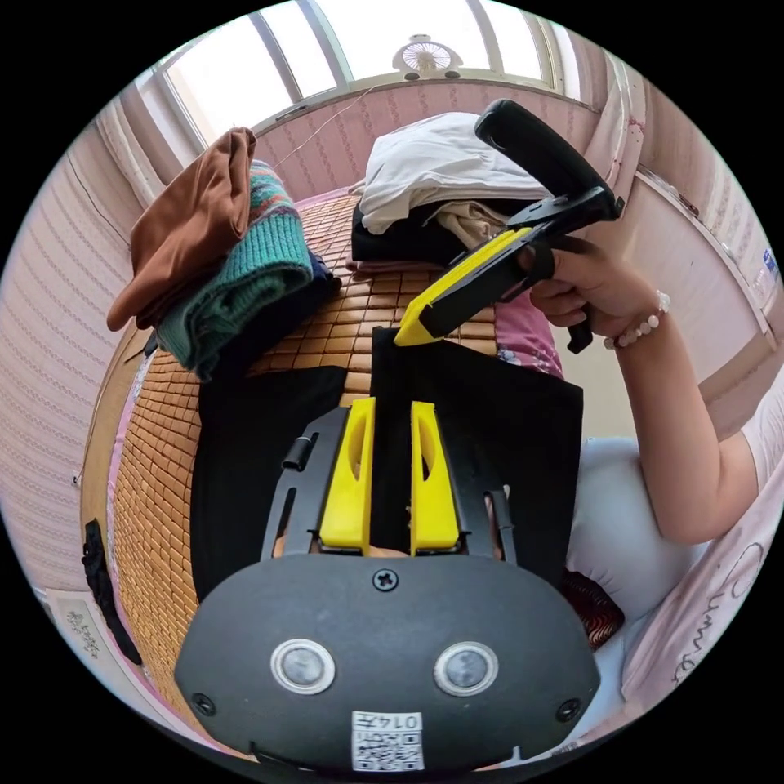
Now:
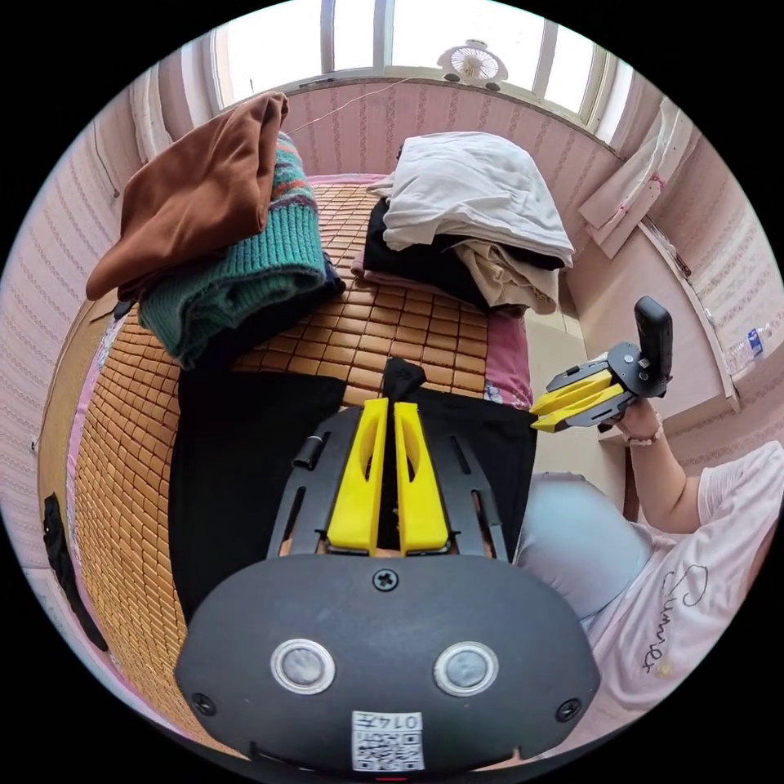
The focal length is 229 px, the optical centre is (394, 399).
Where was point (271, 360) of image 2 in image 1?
[278, 362]
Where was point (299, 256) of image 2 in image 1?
[281, 255]
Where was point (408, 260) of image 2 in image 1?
[395, 241]
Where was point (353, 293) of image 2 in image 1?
[351, 287]
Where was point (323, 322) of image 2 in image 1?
[324, 318]
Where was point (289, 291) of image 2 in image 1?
[278, 289]
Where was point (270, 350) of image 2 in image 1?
[277, 353]
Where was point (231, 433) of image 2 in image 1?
[244, 434]
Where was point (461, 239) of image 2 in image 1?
[438, 206]
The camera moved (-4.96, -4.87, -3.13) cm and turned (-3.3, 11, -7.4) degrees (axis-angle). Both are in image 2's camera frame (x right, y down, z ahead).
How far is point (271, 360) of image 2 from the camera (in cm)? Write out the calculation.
In image 1: (278, 362)
Lens distortion: too large to triangulate
Depth by eye ≈ 34.9 cm
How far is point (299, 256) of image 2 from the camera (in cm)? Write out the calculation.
In image 1: (281, 255)
Lens distortion: too large to triangulate
Depth by eye ≈ 23.6 cm
